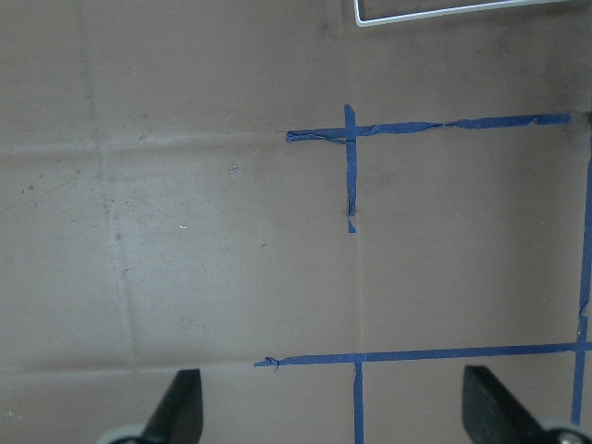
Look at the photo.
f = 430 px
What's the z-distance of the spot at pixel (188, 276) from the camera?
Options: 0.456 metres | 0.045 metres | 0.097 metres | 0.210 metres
0.456 metres
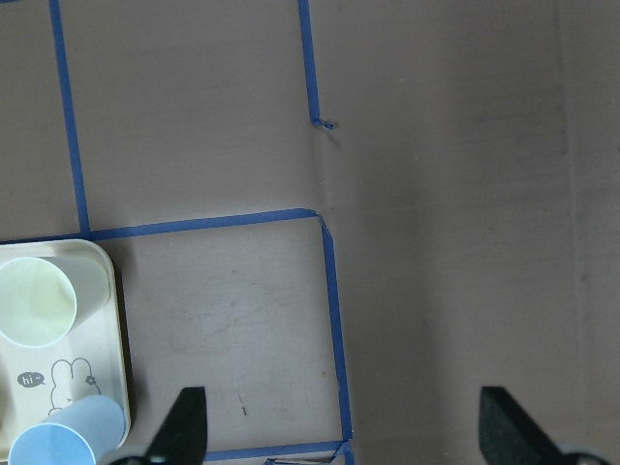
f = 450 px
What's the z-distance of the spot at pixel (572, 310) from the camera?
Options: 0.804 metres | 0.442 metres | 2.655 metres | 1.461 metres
0.442 metres
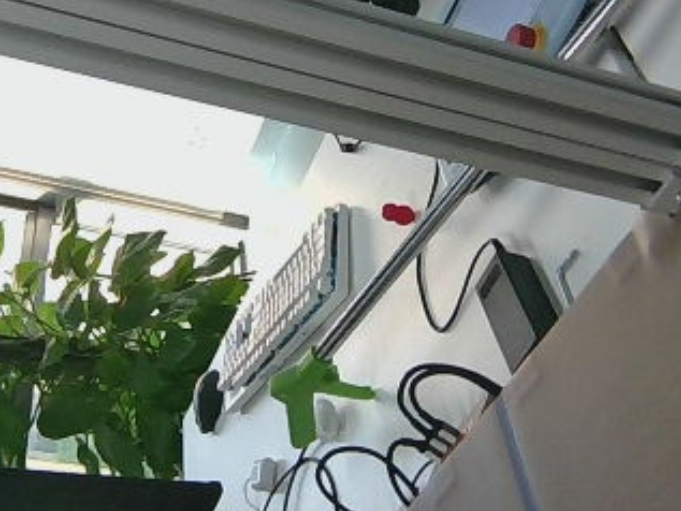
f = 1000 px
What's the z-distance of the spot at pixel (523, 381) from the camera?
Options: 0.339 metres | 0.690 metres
0.690 metres
